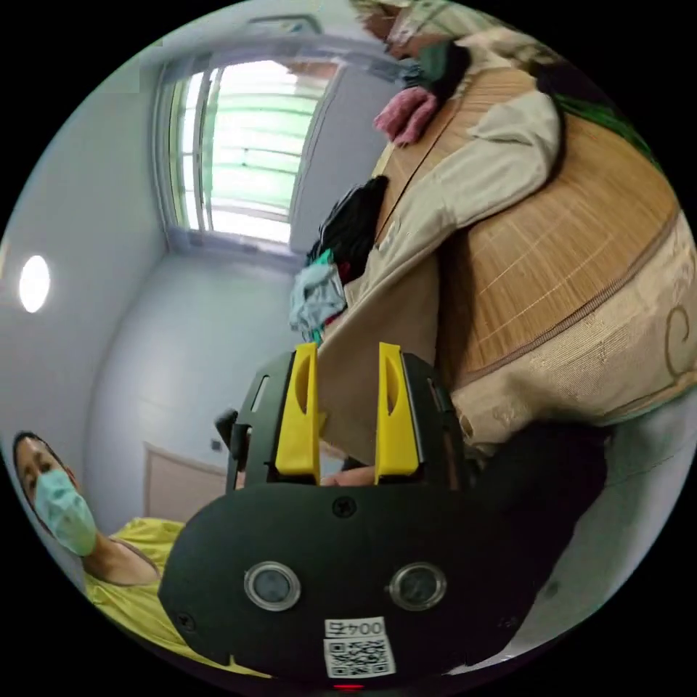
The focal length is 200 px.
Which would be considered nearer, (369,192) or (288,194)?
(369,192)

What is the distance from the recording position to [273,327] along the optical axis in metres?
2.683

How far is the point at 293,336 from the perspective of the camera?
270.5 centimetres

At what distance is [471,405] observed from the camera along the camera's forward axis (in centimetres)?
27.2

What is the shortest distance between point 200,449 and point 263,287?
239.4 centimetres

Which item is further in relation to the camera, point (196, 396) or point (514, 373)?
point (196, 396)

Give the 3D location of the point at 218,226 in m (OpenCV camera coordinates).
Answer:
(-2.048, -2.073, 2.536)

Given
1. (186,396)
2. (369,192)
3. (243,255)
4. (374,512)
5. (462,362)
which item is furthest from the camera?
(243,255)

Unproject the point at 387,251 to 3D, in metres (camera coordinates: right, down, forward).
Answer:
(0.156, -0.377, 0.679)

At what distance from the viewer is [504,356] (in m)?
0.225

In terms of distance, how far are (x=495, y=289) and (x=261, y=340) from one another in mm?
2666

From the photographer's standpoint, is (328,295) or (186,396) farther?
(186,396)

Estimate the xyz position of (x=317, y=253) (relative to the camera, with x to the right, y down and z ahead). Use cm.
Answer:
(-16.0, -59.4, 110.6)

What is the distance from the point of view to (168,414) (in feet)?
5.926

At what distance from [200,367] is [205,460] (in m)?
1.119

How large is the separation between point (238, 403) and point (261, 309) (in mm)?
1342

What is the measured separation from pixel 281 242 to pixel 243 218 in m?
0.724

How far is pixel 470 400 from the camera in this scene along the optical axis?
0.901ft

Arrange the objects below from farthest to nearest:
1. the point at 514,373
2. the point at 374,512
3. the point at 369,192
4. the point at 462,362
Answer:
the point at 369,192 → the point at 462,362 → the point at 514,373 → the point at 374,512

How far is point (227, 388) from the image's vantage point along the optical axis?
86.32 inches

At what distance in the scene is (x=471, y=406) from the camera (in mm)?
272

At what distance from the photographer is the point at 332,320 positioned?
3.526ft

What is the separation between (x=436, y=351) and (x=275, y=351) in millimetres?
2426
